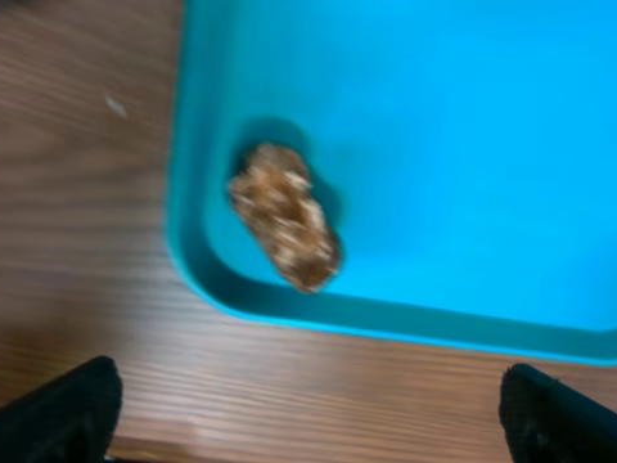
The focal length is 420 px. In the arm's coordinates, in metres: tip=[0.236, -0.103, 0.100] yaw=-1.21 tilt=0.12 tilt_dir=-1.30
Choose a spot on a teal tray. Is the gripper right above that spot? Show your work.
Teal tray: at (500, 126)
Where the gripper would land: (284, 217)
Error right in the picture: about 0.100 m
Error up in the picture: about 0.032 m
Picture right, in the arm's axes = (cos(yaw), sin(yaw)) = (cos(-1.21), sin(-1.21)) = (0.353, -0.936)
Picture up, in the arm's axes = (-sin(yaw), cos(yaw)) = (0.936, 0.353)
Move = error right * picture right + error up * picture up = 0.100 * (0.353, -0.936) + 0.032 * (0.936, 0.353) = (0.065, -0.082) m
New position = tip + move = (0.236, -0.103) + (0.065, -0.082) = (0.301, -0.185) m
Distance to move = sqrt(0.065^2 + (-0.082)^2) = 0.105 m
Lined up (within 0.02 m)? 0.105 >= 0.02, so no
